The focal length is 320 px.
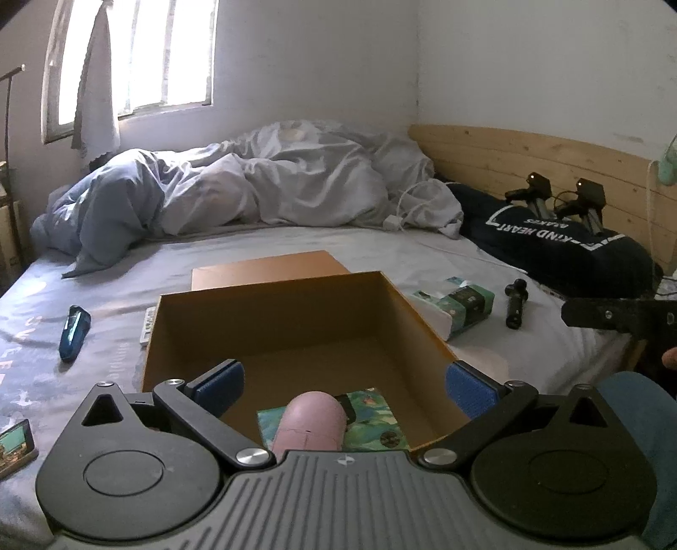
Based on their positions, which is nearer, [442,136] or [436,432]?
[436,432]

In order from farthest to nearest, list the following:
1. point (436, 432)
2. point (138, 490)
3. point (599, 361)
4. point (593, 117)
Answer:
1. point (593, 117)
2. point (599, 361)
3. point (436, 432)
4. point (138, 490)

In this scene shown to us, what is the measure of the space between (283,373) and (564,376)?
1.396ft

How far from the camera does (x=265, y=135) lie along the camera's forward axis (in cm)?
115.7

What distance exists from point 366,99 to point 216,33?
2.710 feet

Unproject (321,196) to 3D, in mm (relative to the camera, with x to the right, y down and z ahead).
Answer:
(-84, -298, 981)

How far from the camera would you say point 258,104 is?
1222 millimetres

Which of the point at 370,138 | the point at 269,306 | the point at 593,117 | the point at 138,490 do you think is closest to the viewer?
the point at 138,490

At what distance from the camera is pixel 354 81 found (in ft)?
4.382

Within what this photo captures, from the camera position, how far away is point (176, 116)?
1094 mm

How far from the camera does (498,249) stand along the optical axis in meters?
0.805

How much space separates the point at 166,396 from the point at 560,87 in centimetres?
127.8

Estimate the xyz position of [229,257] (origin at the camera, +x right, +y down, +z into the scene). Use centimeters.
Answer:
(-29.6, -8.2, 75.3)

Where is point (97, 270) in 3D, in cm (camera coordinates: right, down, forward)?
(-68.4, -5.3, 66.5)

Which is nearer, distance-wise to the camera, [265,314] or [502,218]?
[265,314]

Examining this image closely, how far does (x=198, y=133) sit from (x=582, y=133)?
1515 millimetres

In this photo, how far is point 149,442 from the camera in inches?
2.21

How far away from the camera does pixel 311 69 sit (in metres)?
1.236

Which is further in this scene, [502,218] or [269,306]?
[502,218]

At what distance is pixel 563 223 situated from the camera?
687mm

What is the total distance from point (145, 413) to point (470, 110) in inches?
59.63

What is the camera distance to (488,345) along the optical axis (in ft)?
1.488

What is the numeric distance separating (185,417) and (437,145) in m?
1.573
